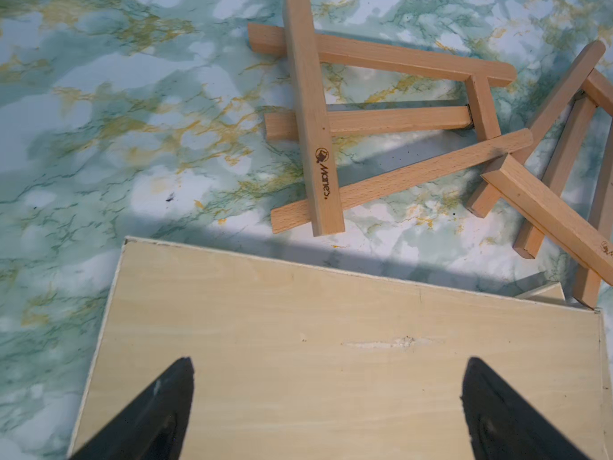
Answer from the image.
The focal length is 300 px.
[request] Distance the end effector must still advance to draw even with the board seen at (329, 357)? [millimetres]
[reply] Roughly 105 mm ahead of the tips.
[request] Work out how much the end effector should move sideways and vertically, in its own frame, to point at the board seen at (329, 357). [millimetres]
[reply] Go 7 mm to the right and 127 mm down.
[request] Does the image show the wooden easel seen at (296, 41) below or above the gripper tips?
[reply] The wooden easel seen at (296, 41) appears above the gripper tips in the image.
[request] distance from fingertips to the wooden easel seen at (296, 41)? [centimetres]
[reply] Approximately 22.8 cm.
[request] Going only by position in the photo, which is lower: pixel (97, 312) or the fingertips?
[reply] In the photo, the fingertips appear lower than pixel (97, 312).
